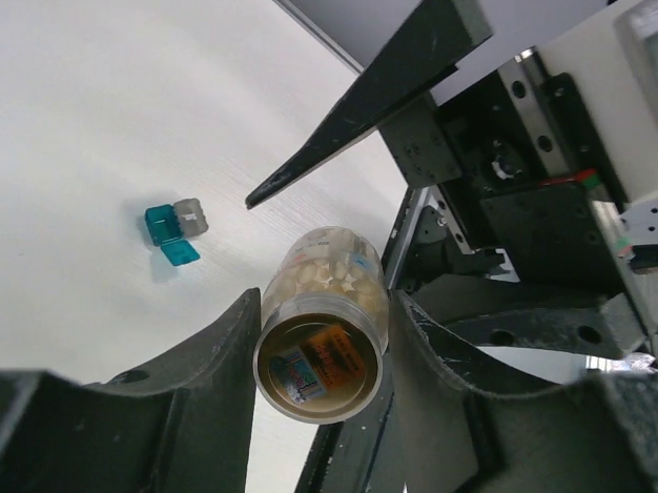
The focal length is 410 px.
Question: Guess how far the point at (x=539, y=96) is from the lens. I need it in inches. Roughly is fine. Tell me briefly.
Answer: About 5 inches.

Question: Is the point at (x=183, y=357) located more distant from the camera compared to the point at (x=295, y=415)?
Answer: no

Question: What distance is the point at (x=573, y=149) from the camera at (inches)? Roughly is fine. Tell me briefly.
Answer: About 5 inches from the camera.

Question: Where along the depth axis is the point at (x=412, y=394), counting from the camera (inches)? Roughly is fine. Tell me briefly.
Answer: About 4 inches.

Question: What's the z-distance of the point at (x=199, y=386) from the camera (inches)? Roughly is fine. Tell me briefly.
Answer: Close to 3 inches.

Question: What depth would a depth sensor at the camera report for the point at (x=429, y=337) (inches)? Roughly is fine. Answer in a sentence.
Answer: The point at (x=429, y=337) sits about 4 inches away.

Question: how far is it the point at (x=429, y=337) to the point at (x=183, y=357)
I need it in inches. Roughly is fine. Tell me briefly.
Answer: 2 inches or so.

